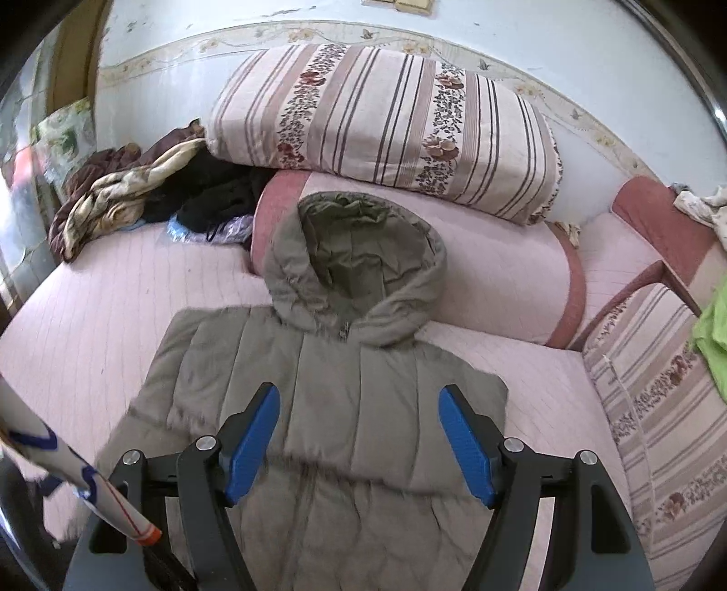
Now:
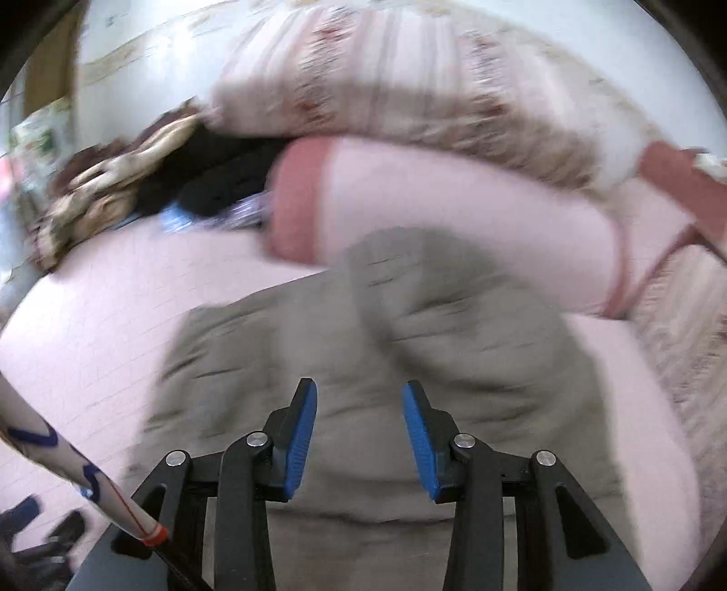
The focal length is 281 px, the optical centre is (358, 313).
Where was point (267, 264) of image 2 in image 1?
[245, 278]
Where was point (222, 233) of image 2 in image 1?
[213, 247]
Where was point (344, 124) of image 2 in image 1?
[313, 164]
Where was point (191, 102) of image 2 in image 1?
[197, 124]
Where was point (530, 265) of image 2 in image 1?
[468, 294]
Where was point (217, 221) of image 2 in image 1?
[210, 235]
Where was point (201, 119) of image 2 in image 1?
[203, 143]
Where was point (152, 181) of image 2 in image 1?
[160, 193]
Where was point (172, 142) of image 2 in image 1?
[176, 163]
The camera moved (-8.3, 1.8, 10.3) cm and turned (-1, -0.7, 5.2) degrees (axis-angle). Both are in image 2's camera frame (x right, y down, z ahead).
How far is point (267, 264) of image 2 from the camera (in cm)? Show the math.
In image 1: (245, 278)
Lens distortion: too large to triangulate
Estimated depth ≈ 44.0 cm
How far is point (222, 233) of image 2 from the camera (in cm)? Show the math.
In image 1: (213, 247)
Lens distortion: too large to triangulate
Estimated depth ≈ 46.2 cm
